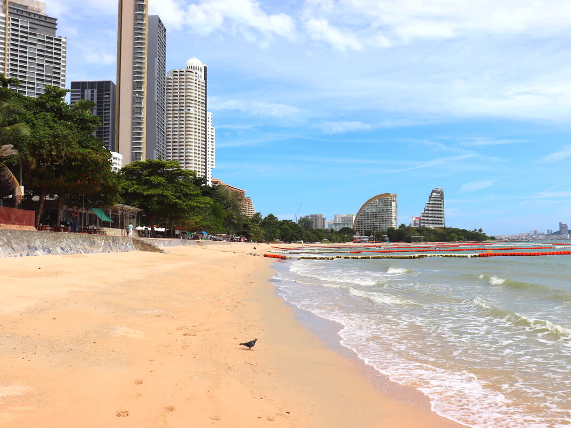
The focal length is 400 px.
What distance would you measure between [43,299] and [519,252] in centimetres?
5398

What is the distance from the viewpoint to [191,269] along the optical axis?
18235mm

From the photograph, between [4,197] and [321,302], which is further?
[4,197]

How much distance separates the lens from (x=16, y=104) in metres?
24.3

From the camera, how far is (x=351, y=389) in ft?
15.3

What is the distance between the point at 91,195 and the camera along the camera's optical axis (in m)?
28.6

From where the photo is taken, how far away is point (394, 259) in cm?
3931

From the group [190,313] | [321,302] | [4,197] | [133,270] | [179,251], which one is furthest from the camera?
[179,251]

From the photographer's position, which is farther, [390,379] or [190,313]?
[190,313]

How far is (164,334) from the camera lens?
621 centimetres

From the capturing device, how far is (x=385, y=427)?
3.64 m

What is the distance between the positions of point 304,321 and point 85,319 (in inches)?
174

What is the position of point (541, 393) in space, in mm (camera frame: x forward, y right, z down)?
(4655, 3025, 2124)

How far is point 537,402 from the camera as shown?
4.40m

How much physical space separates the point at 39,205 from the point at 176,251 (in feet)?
33.6

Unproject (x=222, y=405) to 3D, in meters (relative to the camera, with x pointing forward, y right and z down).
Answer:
(3.75, -0.59, 1.81)

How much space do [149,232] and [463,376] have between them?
156 ft

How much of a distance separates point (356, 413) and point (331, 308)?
22.3 feet

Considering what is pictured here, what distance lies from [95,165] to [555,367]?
80.4ft

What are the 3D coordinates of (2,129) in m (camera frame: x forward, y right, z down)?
(20.78, -14.61, -4.35)

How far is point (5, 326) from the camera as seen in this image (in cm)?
527

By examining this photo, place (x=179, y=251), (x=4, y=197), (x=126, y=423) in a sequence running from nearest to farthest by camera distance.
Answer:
(x=126, y=423) → (x=4, y=197) → (x=179, y=251)

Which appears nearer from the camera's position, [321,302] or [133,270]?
[321,302]
